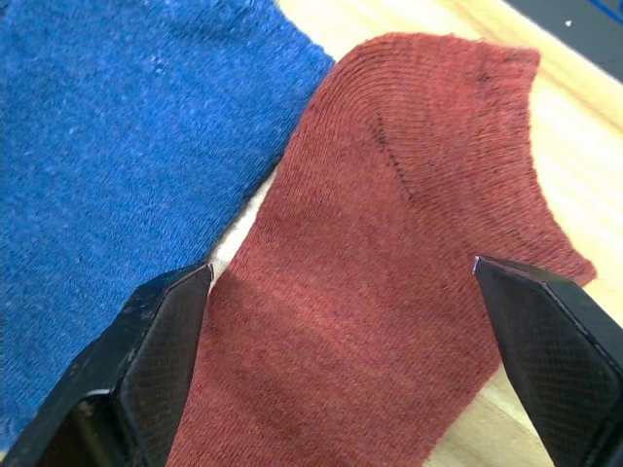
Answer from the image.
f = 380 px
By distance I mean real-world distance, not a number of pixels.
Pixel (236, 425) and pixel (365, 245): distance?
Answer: About 6.1 cm.
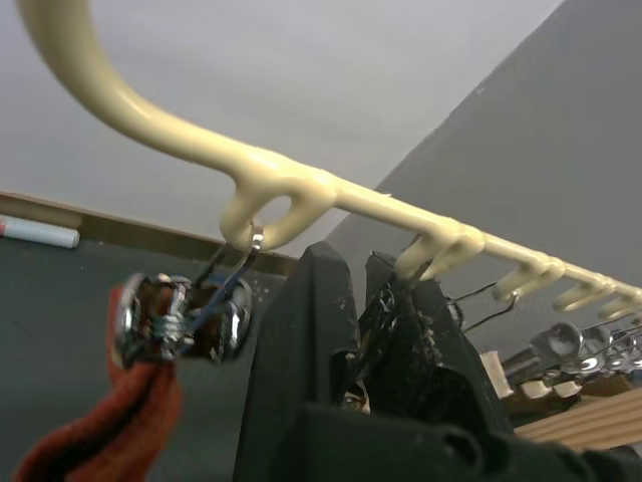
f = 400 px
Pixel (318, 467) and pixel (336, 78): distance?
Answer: About 57.7 cm.
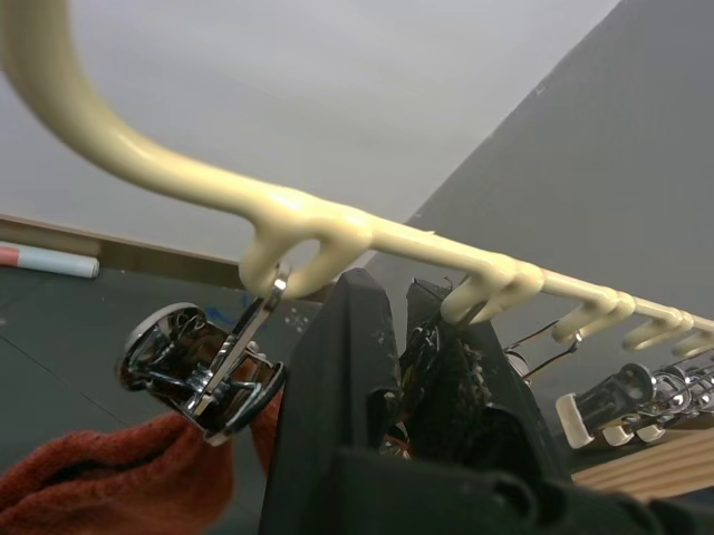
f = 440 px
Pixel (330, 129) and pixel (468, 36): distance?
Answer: About 20.8 cm.
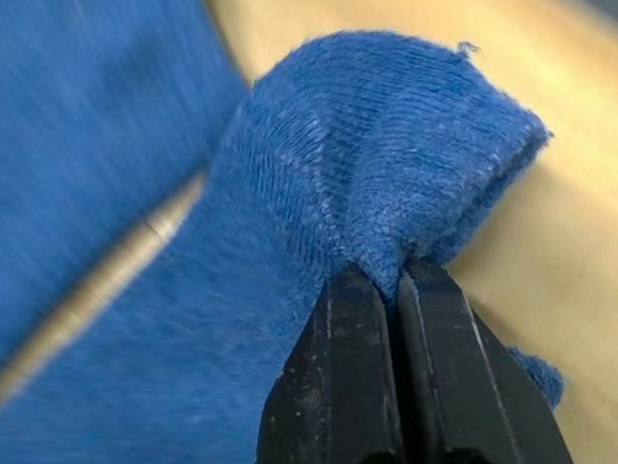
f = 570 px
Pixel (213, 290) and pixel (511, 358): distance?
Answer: About 6.2 cm.
